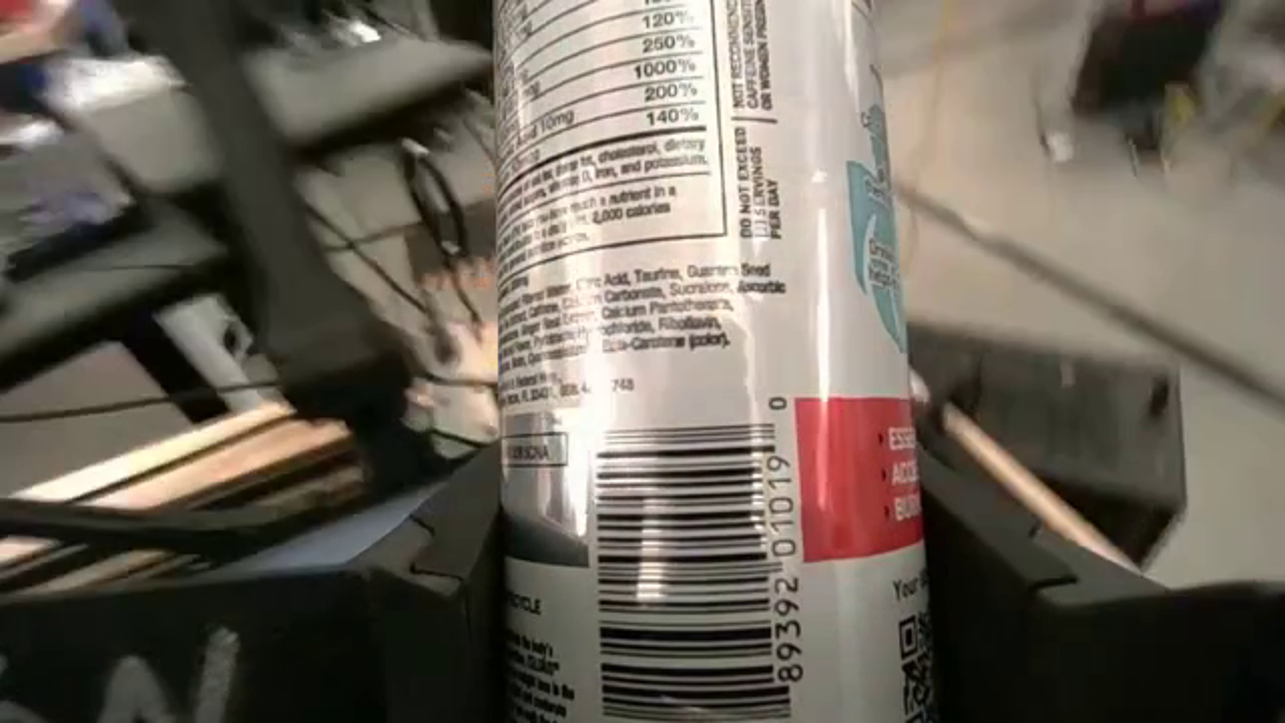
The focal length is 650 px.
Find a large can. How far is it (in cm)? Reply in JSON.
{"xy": [715, 579], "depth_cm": 7.2}
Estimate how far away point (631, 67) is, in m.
0.081
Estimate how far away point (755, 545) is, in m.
0.072
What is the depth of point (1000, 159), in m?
2.608
